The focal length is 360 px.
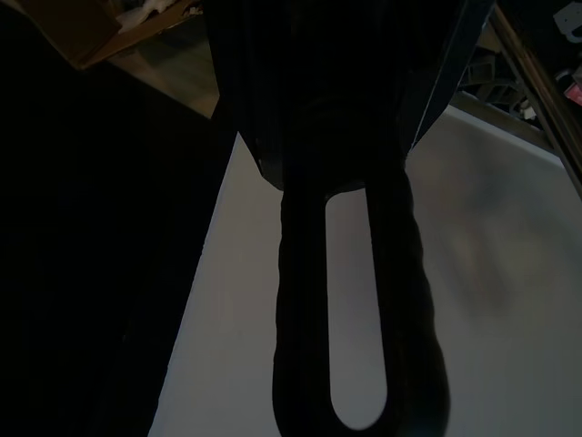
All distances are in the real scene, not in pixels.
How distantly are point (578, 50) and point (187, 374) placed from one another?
0.751 meters

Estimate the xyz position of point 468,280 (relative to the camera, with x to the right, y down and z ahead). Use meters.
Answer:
(0.218, 0.067, 0.439)

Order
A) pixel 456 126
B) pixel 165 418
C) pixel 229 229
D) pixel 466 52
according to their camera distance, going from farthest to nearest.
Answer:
pixel 456 126
pixel 229 229
pixel 165 418
pixel 466 52

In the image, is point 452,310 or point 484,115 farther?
point 484,115

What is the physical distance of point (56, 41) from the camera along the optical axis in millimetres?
517

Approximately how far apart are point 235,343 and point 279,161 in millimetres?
248

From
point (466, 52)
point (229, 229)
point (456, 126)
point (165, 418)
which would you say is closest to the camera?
point (466, 52)

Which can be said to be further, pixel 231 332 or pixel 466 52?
pixel 231 332

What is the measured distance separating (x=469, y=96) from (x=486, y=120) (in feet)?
0.173

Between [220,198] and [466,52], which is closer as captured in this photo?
[466,52]

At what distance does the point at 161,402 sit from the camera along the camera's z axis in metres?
0.256

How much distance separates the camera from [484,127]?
64.0 centimetres

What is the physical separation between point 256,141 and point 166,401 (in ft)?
0.809

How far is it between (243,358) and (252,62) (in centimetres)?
26.9

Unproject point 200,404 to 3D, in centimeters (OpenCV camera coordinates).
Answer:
(-6.7, 13.2, 26.4)

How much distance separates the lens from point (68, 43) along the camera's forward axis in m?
0.532

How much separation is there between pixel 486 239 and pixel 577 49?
38.2cm

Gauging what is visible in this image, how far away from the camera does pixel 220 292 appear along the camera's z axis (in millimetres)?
313

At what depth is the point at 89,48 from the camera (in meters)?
0.560

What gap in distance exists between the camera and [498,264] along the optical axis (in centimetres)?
47.6

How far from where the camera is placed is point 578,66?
0.602 metres

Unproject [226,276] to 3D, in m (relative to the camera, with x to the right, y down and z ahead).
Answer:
(-0.057, 0.045, 0.323)

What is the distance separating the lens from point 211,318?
29.9 centimetres
